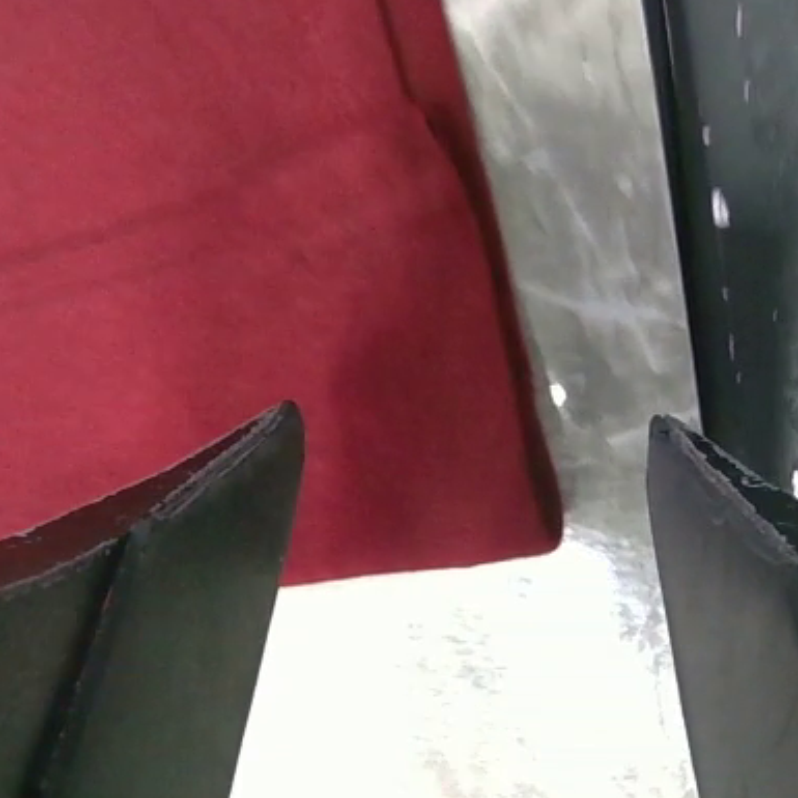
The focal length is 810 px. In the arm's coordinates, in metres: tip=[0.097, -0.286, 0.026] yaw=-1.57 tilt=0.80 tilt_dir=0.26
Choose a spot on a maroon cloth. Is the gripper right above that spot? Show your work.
Maroon cloth: pixel (168, 193)
Where the gripper would land: (498, 412)
Gap right in the image ≈ -0.075 m
Gap up in the image ≈ 0.044 m
Image right, in the arm's axes = (cos(yaw), sin(yaw)) = (cos(-1.57), sin(-1.57)) = (0.001, -1.000)
Image up, in the arm's axes = (-sin(yaw), cos(yaw)) = (1.000, 0.001)
Move = gap right * image right + gap up * image up = -0.075 * (0.001, -1.000) + 0.044 * (1.000, 0.001) = (0.044, 0.075) m
Target = tip + move = (0.097, -0.286) + (0.044, 0.075) = (0.141, -0.211) m
Distance to move = sqrt(0.044^2 + 0.075^2) = 0.087 m
Lined up (within 0.02 m)? 0.087 >= 0.02, so no
